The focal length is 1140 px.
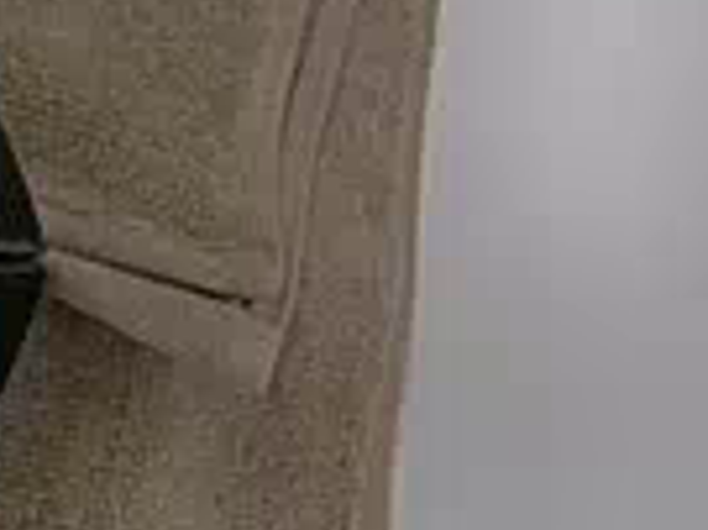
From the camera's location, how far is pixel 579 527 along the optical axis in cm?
28.2

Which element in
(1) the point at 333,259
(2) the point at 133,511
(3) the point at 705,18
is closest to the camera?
(2) the point at 133,511

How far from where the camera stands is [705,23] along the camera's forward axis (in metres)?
0.355

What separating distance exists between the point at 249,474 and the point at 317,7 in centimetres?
11.5

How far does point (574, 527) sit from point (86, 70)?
15.8 cm

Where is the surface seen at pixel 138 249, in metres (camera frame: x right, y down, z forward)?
(-0.043, -0.003, 0.234)

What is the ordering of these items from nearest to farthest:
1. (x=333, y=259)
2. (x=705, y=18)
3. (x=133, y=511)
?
1. (x=133, y=511)
2. (x=333, y=259)
3. (x=705, y=18)

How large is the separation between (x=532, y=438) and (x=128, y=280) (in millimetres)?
112

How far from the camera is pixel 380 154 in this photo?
0.277m

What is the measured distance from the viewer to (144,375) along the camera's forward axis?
23.5cm

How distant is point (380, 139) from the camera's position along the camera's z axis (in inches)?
10.96

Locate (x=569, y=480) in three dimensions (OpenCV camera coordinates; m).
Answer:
(0.054, 0.054, 0.284)

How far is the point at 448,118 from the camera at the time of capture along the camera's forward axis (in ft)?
0.993

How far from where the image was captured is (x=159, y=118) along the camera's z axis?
0.819 feet

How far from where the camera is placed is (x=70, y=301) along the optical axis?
0.226 m

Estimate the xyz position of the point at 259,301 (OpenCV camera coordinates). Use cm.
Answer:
(-2.0, 0.8, 24.3)

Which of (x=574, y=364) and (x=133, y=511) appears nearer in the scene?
(x=133, y=511)

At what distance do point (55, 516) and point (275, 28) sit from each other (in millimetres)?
122

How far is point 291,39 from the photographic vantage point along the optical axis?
0.273 metres

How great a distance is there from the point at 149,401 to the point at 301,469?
0.117ft

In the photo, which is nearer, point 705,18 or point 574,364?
point 574,364

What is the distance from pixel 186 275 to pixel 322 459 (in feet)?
0.162
